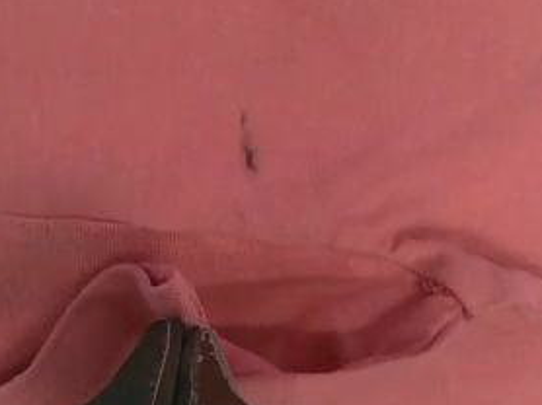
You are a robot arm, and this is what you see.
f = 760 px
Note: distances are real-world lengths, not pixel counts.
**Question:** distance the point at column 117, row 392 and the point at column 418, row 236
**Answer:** About 11cm apart.

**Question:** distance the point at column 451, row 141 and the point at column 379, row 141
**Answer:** About 2cm apart.

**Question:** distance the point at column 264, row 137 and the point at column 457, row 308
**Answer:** About 7cm apart.

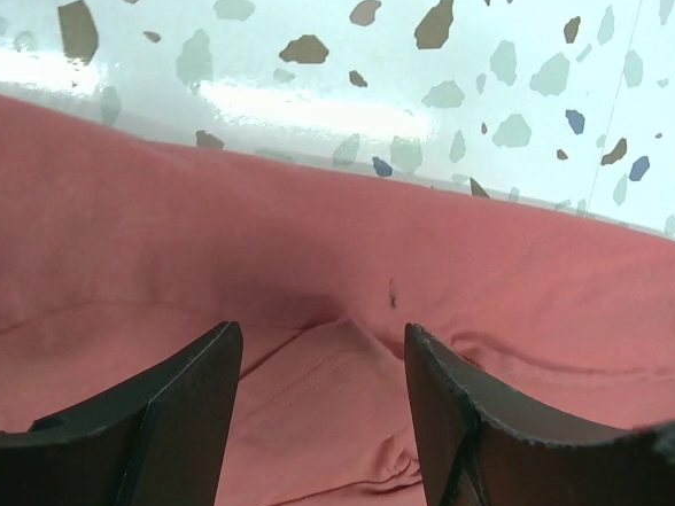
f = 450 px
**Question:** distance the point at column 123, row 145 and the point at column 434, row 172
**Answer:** About 13cm apart.

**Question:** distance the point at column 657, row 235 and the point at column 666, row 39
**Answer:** About 10cm apart.

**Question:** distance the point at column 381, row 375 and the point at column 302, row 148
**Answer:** About 10cm apart.

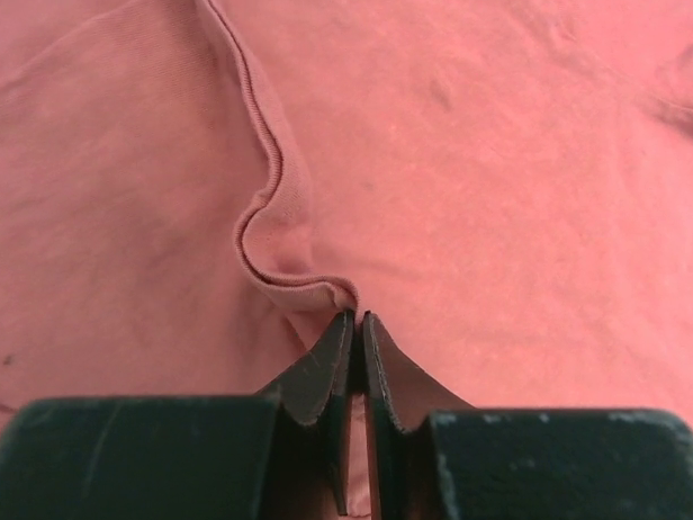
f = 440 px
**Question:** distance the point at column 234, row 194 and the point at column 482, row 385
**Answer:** About 14cm apart.

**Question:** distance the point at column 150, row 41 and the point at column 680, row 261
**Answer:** About 27cm apart.

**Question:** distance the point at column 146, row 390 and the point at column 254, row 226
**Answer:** About 7cm apart.

